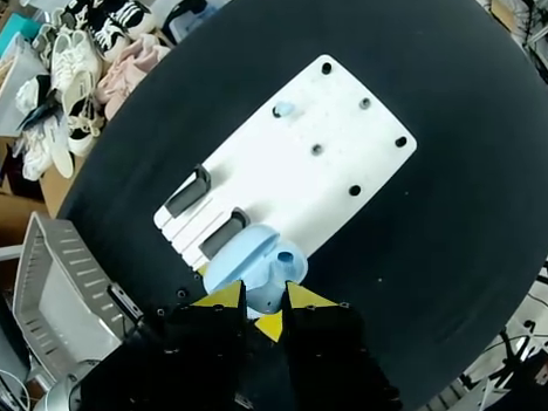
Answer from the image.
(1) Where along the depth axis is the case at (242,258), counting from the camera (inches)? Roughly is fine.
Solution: It's roughly 4 in from the lens.
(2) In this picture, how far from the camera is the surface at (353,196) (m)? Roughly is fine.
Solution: I'd estimate 0.26 m.
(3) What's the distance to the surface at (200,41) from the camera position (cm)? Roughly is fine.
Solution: The depth is 28 cm.
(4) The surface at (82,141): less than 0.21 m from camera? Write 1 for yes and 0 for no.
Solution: 0
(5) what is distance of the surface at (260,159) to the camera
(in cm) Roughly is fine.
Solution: Around 27 cm.
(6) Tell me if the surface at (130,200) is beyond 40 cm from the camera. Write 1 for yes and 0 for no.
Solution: 0
